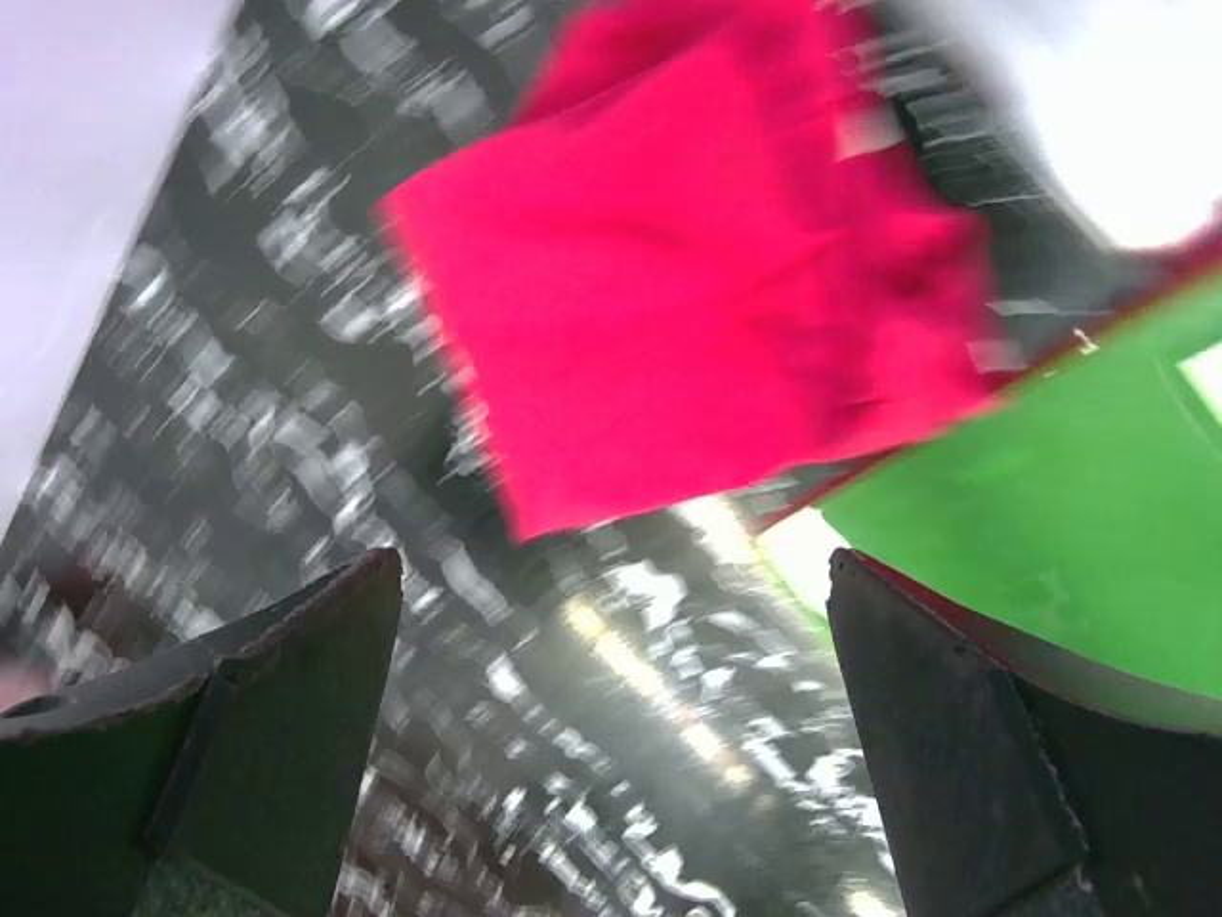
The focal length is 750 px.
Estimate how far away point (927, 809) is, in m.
0.102
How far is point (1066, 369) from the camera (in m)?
0.286
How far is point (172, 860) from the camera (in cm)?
7.4
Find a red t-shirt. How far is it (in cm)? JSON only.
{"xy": [707, 251], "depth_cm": 29.3}
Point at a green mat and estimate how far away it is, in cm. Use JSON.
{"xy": [1070, 495], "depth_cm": 29.9}
